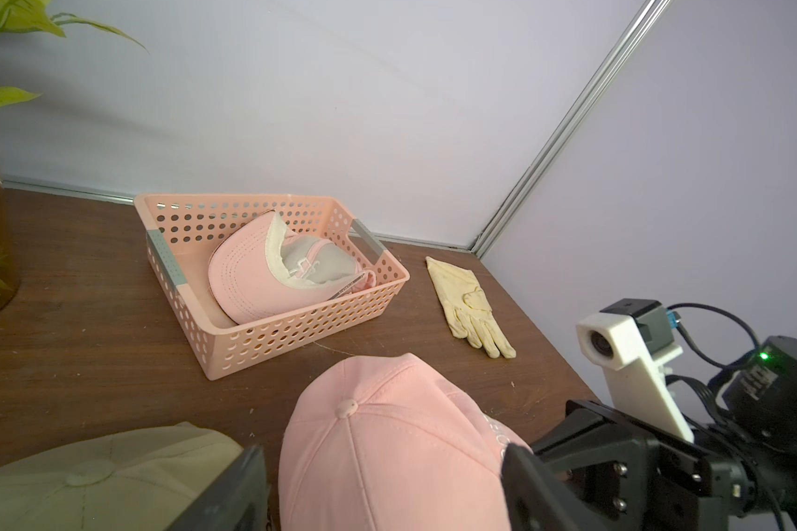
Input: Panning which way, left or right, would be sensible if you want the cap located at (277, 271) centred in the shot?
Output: Left.
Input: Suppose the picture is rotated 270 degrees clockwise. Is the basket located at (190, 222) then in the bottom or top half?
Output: Bottom.
